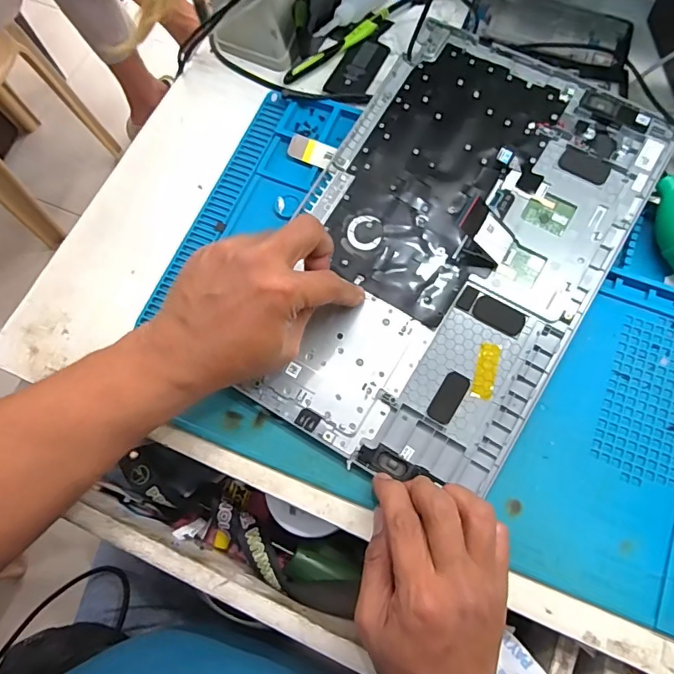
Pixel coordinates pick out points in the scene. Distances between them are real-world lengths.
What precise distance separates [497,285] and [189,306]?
0.751ft

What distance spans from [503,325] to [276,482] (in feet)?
0.688

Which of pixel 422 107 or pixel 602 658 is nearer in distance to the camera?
pixel 602 658

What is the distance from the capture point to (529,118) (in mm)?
416

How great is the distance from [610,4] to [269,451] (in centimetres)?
55.4

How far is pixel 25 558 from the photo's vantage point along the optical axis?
1.077 m

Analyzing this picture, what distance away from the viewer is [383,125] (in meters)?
0.432

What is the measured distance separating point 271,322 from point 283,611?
214 millimetres

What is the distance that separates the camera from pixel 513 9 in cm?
49.7

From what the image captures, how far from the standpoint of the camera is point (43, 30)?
5.502ft

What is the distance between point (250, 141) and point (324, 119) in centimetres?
7.3

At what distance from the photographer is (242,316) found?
0.305m

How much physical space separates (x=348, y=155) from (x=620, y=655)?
0.425 m

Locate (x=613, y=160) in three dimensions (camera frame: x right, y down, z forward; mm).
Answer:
(223, -142, 394)

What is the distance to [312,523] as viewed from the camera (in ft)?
1.296

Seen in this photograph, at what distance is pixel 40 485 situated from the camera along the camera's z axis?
0.980ft

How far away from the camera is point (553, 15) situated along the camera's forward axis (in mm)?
493

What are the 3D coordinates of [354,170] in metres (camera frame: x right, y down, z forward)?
(0.016, -0.142, 0.424)

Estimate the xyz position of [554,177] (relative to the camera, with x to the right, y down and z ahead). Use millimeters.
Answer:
(177, -129, 399)

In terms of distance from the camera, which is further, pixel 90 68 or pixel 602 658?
pixel 90 68

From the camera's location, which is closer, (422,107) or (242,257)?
(242,257)

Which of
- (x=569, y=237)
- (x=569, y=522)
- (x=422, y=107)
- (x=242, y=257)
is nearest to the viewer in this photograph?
(x=242, y=257)

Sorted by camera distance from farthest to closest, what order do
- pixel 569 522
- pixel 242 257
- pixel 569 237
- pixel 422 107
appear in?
pixel 422 107 → pixel 569 237 → pixel 569 522 → pixel 242 257
